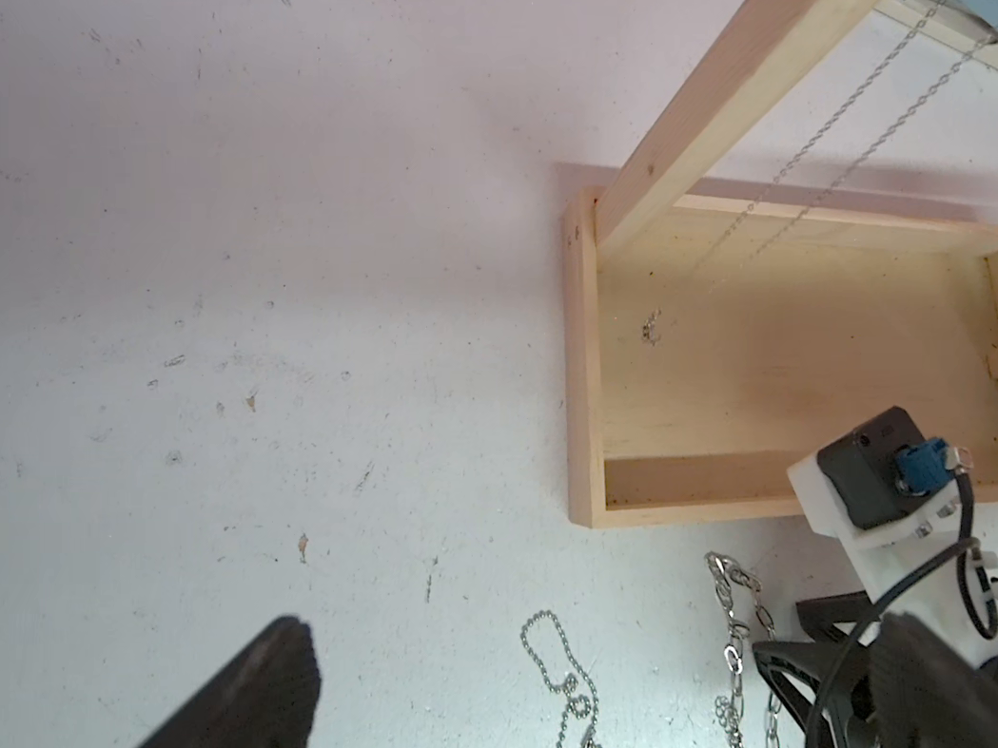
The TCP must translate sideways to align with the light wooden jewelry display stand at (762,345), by 3.9 inches right.
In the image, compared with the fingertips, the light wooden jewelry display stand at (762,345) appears higher.
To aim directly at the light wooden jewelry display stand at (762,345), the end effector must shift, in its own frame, down.
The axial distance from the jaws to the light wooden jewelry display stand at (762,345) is 9.7 inches.
